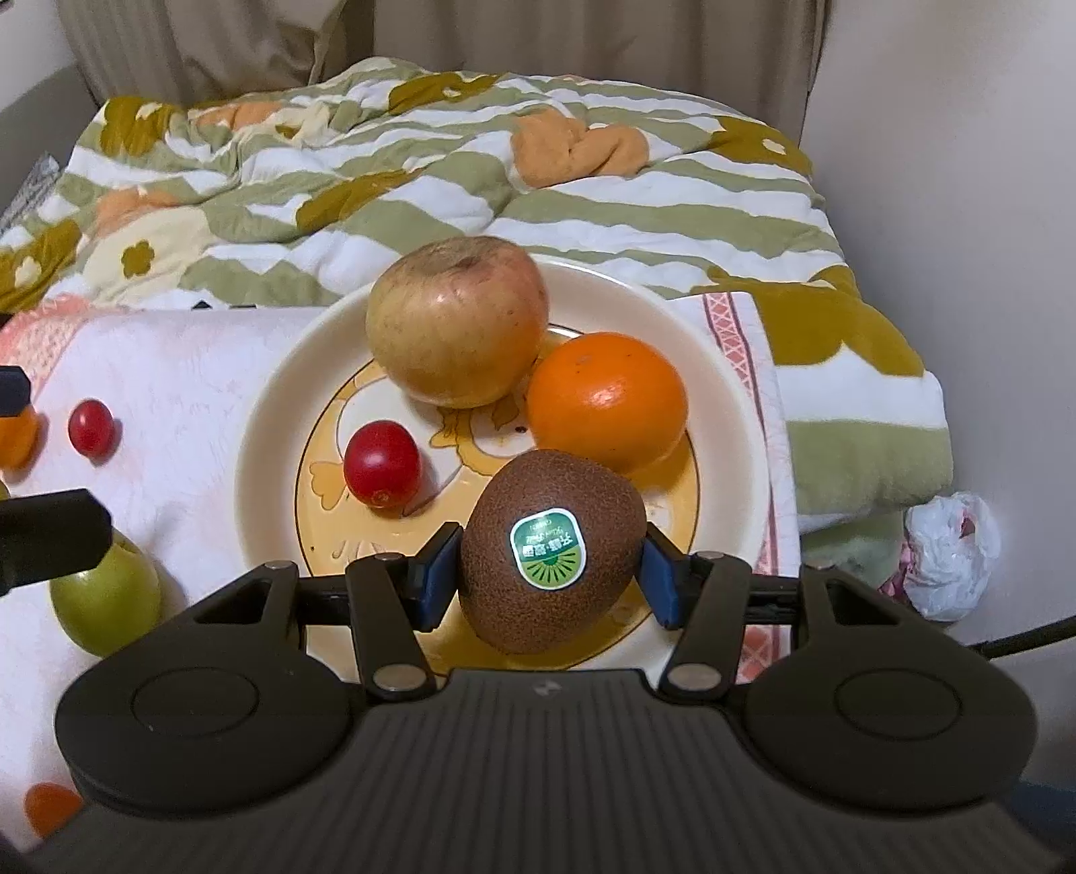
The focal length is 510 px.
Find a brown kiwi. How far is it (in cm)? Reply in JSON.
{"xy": [552, 552], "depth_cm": 11.5}
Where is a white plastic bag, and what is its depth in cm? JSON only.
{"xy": [949, 552], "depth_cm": 43.1}
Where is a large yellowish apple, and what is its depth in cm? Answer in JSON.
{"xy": [458, 323], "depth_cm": 16.9}
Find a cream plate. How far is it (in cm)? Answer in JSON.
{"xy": [270, 431], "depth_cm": 18.3}
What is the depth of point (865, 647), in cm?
5.5
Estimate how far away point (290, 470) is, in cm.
18.7
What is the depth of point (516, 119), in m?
0.70
